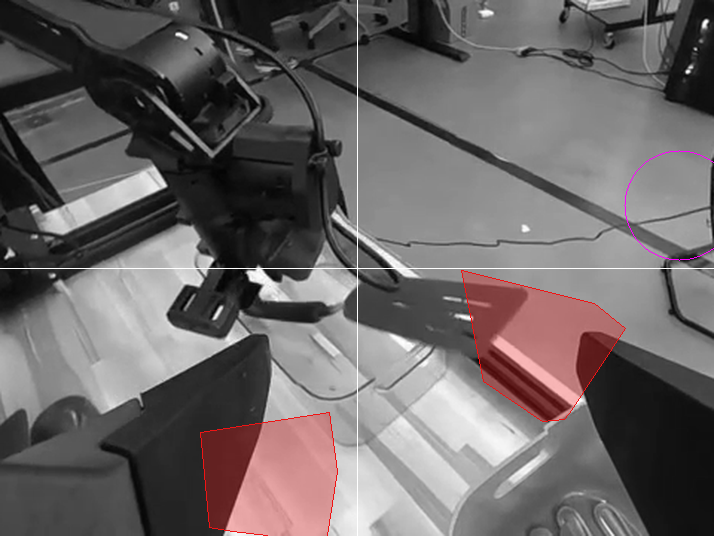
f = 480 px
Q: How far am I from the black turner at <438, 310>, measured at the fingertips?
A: 30.9cm
